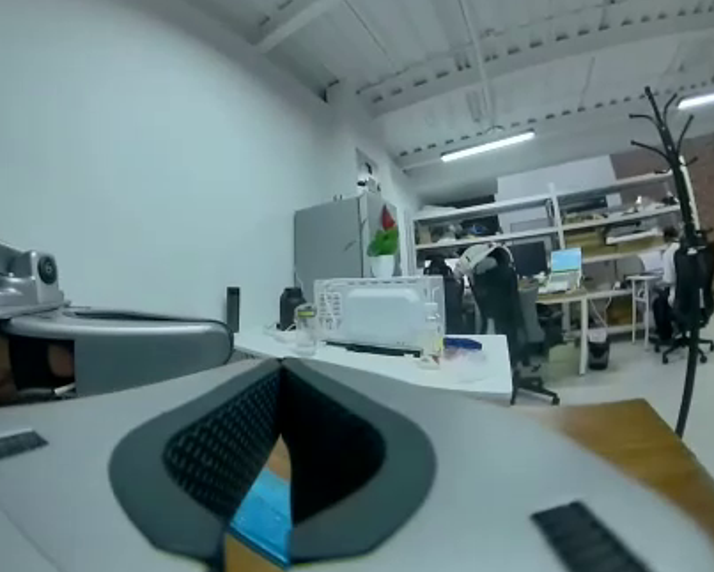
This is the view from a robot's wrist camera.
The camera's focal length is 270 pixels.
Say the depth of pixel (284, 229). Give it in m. About 1.63 metres.
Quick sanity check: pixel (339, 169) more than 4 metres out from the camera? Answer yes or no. No.
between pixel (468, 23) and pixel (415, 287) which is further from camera Pixel (468, 23).
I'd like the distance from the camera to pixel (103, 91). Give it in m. About 0.57 metres.
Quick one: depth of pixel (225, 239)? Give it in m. About 1.24 metres.
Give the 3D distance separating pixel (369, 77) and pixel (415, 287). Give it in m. About 2.24 metres.
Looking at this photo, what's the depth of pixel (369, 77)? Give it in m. About 2.05 metres.
